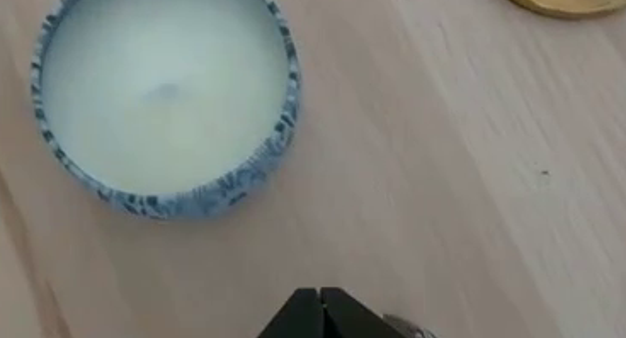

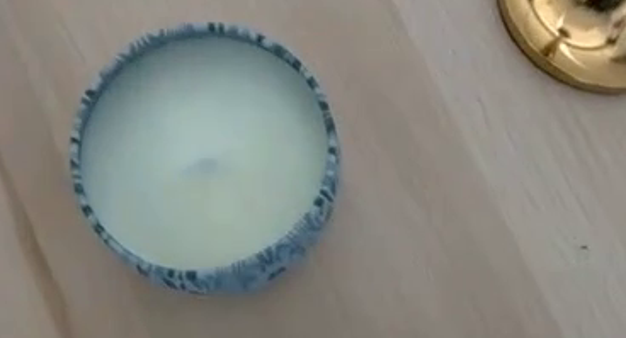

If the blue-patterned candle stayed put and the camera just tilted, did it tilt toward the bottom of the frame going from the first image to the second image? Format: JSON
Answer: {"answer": "no"}
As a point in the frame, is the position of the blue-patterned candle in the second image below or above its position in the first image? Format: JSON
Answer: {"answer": "below"}
